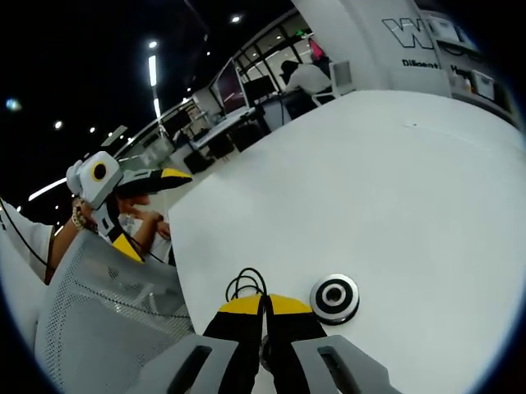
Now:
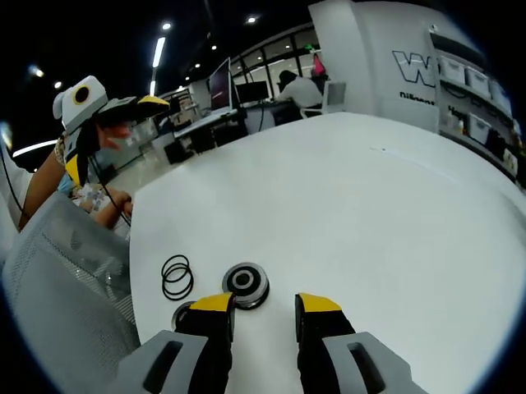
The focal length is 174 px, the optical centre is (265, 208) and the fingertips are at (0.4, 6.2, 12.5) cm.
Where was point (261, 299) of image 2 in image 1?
[351, 314]
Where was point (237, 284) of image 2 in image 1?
[329, 301]
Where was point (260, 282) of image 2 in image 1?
[352, 296]
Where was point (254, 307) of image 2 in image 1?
[343, 322]
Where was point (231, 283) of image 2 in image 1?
[321, 300]
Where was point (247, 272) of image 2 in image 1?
[338, 287]
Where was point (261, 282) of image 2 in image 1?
[353, 296]
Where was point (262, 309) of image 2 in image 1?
[350, 323]
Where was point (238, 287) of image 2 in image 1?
[330, 304]
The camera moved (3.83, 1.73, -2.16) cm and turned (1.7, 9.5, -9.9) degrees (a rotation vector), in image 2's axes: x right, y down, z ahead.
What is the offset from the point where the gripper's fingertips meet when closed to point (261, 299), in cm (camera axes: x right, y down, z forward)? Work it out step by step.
Same point in image 1: (351, 314)
Lens distortion: too large to triangulate
Depth ≈ 13.6 cm
Right of the camera ≈ -0.3 cm
Down from the camera ≈ 7.9 cm
From the fingertips = (right, down, depth) - fingertips = (-0.3, 7.9, 13.6) - (0.4, 6.2, 12.5) = (-0.7, 1.7, 1.1) cm
If I closed now, would that point be between the fingertips? maybe
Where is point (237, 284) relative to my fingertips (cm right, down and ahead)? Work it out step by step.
Same point in image 1: (329, 301)
Lens distortion: too large to triangulate
Depth ≈ 14.0 cm
Right of the camera ≈ -2.4 cm
Down from the camera ≈ 6.6 cm
From the fingertips = (right, down, depth) - fingertips = (-2.4, 6.6, 14.0) - (0.4, 6.2, 12.5) = (-2.8, 0.4, 1.5) cm
If I closed now, would that point be between the fingertips? maybe
